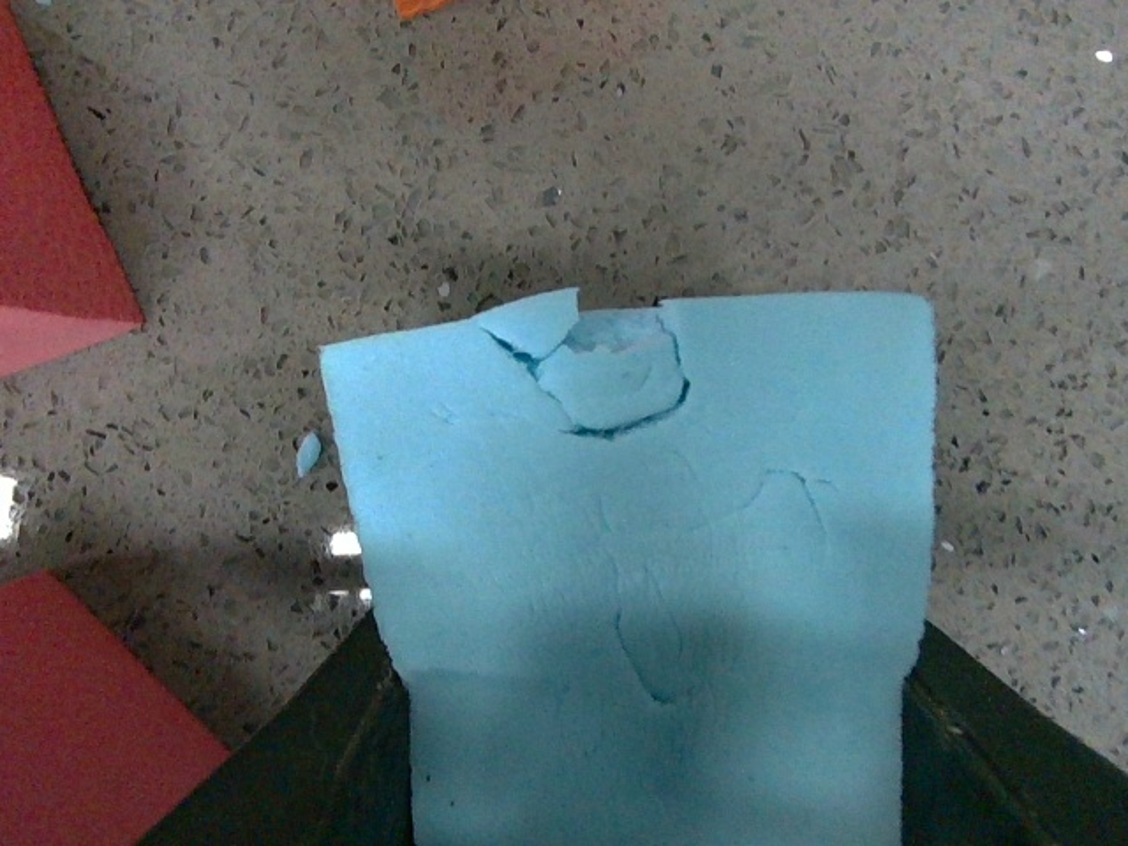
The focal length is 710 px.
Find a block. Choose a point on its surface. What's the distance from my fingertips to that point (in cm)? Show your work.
Where the fingertips would meet: pixel (634, 561), depth ≈ 10.2 cm
Block: pixel (644, 524), depth ≈ 6.9 cm
Forward = object depth − fingertip depth = 6.9 − 10.2 = -3.3 cm
Right of the fingertips ≈ -0.2 cm
Down from the fingertips ≈ -1.0 cm
Total distance = √(forward² + right² + down²) = √((-3.3)² + (-0.2)² + (-1.0)²) = 3.5 cm
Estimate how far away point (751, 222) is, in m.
0.131
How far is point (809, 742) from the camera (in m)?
0.070
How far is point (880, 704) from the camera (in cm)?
7.2
